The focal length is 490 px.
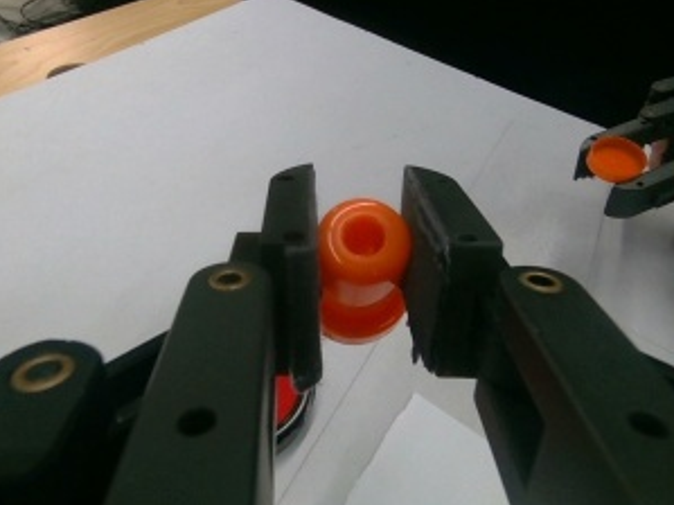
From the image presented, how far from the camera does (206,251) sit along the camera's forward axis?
262 millimetres

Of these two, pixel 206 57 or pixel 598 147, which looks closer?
pixel 598 147

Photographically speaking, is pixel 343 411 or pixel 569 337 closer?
pixel 569 337

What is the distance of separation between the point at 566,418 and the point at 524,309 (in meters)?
0.017

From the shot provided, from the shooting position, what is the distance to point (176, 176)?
0.299 meters

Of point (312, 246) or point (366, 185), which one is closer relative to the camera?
point (312, 246)

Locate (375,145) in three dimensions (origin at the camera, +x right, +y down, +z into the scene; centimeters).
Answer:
(2.8, -8.0, 36.8)

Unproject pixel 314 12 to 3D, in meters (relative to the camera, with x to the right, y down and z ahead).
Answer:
(-0.025, -0.261, 0.528)

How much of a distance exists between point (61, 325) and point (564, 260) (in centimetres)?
29.1

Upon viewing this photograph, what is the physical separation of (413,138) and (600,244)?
6.07 inches

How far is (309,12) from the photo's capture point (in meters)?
0.525

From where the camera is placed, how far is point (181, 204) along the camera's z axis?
0.929ft

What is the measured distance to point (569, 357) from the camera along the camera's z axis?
0.058m

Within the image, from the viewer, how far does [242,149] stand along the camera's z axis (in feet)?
1.090

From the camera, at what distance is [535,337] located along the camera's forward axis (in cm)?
6.2

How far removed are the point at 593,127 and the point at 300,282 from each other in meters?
0.475

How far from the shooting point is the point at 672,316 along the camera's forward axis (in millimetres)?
302

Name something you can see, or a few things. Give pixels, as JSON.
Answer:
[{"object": "disc", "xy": [289, 397]}]
